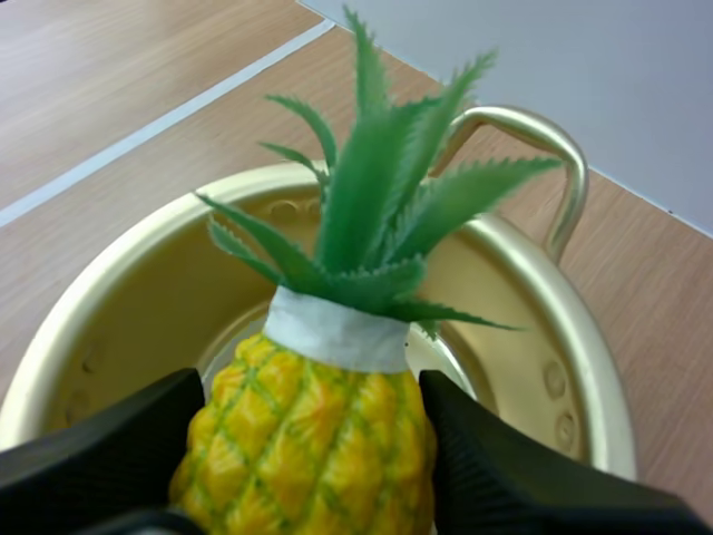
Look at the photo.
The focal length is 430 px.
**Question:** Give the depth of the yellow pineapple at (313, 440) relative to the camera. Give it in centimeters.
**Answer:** The yellow pineapple at (313, 440) sits about 8.0 centimeters away.

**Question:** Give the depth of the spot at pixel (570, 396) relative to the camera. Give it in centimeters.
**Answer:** The spot at pixel (570, 396) sits about 11.5 centimeters away.

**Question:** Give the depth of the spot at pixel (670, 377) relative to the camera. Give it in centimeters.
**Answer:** The spot at pixel (670, 377) sits about 18.4 centimeters away.

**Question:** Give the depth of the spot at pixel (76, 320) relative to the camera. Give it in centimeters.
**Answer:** The spot at pixel (76, 320) sits about 12.7 centimeters away.

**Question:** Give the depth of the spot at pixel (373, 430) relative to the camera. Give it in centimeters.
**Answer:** The spot at pixel (373, 430) sits about 8.5 centimeters away.

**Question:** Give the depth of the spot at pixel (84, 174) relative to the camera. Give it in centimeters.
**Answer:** The spot at pixel (84, 174) sits about 25.2 centimeters away.

